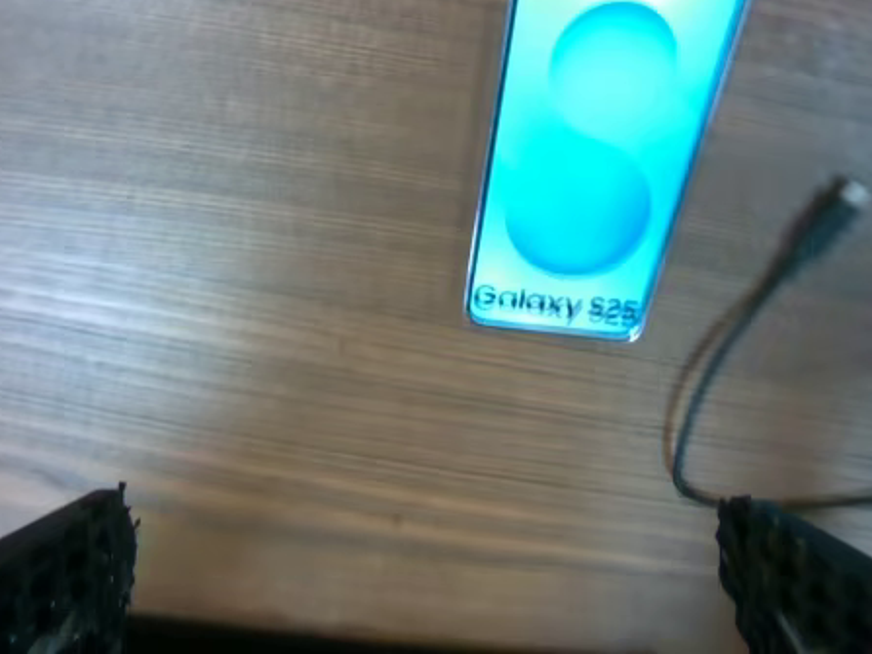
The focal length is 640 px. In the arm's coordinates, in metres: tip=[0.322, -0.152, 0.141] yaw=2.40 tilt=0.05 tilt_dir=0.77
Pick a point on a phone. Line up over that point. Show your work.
Phone: at (623, 16)
Going straight down, the gripper lands at: (440, 189)
Offset right in the picture ≈ 0.056 m
Offset up in the picture ≈ 0.059 m
Picture right, in the arm's axes = (cos(yaw), sin(yaw)) = (cos(2.40), sin(2.40)) = (-0.737, 0.675)
Picture up, in the arm's axes = (-sin(yaw), cos(yaw)) = (-0.675, -0.737)
Move = offset right · picture right + offset up · picture up = 0.056 · (-0.737, 0.675) + 0.059 · (-0.675, -0.737) = (-0.081, -0.006) m
Target = tip + move = (0.322, -0.152) + (-0.081, -0.006) = (0.241, -0.158) m
Length of the move = √((-0.081)² + (-0.006)²) = 0.081 m
Already lined up (within 0.02 m)? 0.081 ≥ 0.02, so no
